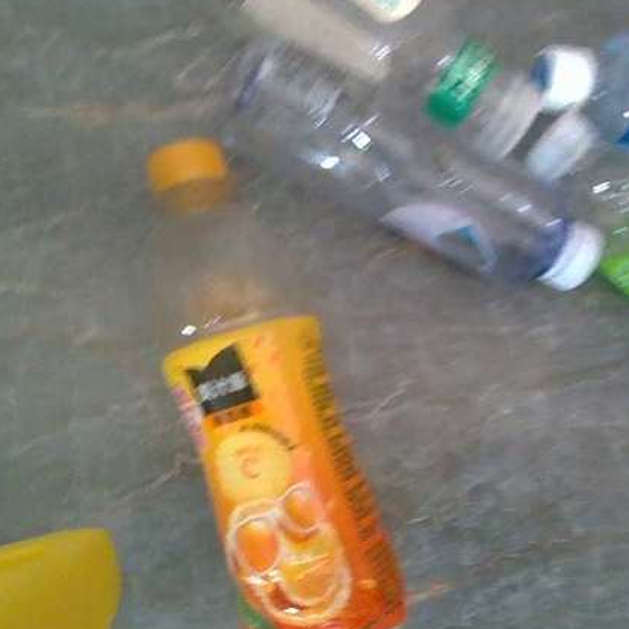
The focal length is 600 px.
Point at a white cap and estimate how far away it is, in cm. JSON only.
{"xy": [566, 70], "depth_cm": 29.0}
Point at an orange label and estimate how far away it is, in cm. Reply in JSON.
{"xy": [310, 561], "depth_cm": 20.7}
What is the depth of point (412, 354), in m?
0.293
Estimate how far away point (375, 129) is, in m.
0.245
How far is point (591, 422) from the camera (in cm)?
31.6
